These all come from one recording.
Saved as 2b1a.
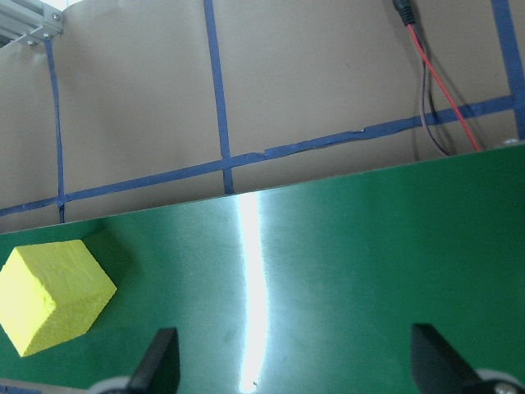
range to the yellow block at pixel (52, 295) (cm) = 28.2
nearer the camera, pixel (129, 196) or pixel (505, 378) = pixel (505, 378)
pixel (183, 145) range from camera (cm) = 38.7
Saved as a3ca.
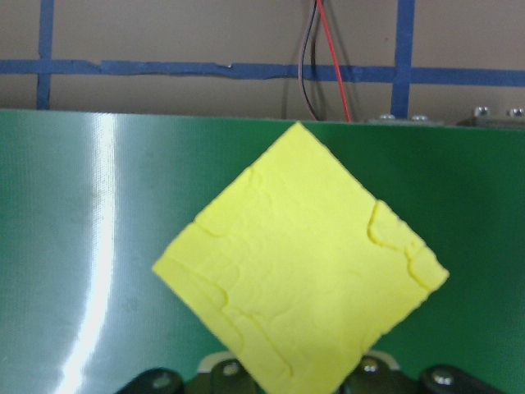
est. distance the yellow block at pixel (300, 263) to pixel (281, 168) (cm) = 2.9
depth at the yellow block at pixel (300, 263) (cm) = 11.3
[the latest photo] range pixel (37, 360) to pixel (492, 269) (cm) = 22.5
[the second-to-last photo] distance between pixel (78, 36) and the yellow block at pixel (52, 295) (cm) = 33.7
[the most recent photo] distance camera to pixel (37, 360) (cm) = 19.3
